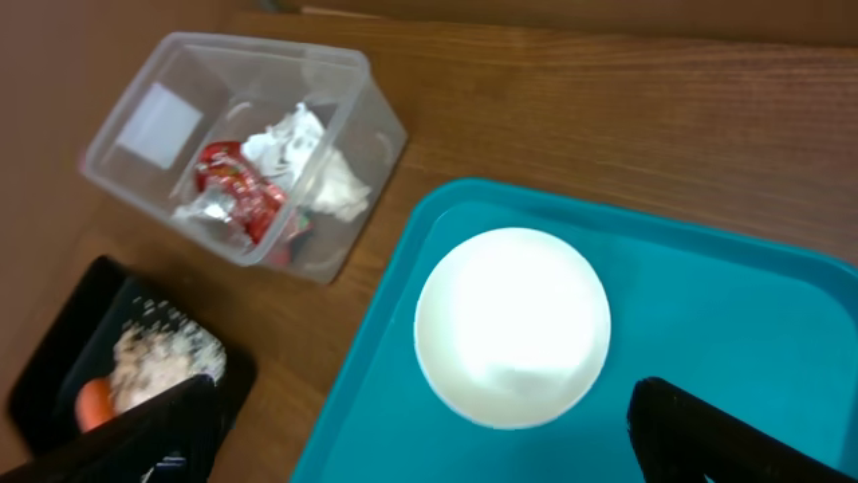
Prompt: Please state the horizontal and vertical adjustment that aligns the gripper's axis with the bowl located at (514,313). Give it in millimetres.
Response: Right by 56 mm, then down by 88 mm.

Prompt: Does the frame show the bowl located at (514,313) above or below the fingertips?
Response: Above.

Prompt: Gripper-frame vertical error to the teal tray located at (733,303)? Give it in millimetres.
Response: Down by 70 mm.

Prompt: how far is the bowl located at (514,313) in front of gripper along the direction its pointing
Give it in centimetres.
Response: Approx. 16.3 cm.

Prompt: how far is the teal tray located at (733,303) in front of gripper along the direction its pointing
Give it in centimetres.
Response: Approx. 14.8 cm.

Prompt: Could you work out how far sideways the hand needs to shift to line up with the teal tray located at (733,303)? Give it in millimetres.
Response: Right by 183 mm.

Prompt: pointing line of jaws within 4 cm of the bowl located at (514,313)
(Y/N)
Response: N.

